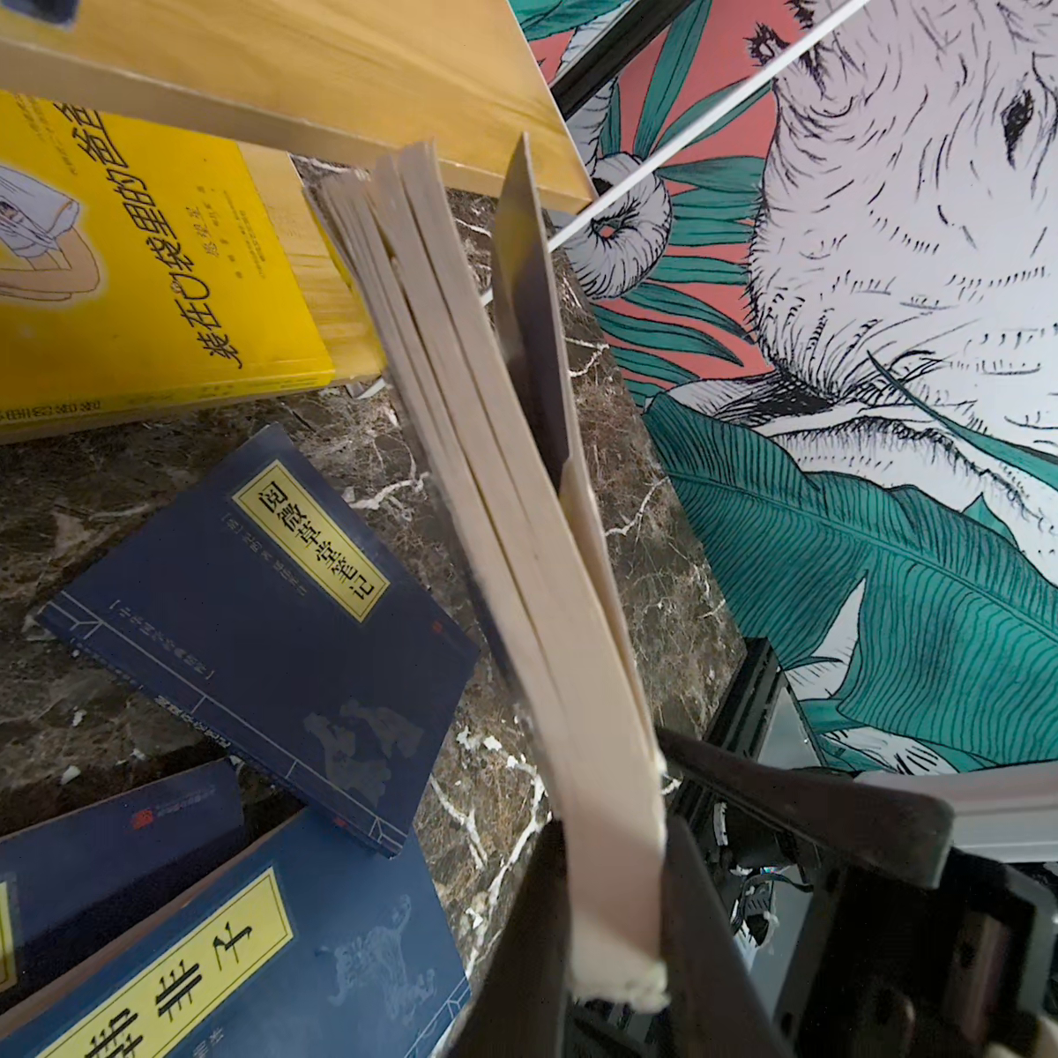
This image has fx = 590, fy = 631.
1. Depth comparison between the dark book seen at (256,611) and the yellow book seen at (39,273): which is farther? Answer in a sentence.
The dark book, it's more distant.
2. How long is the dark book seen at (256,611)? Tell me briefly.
Around 184 mm, longest side.
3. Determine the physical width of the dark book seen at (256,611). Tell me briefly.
About 128 mm, judging by the image.
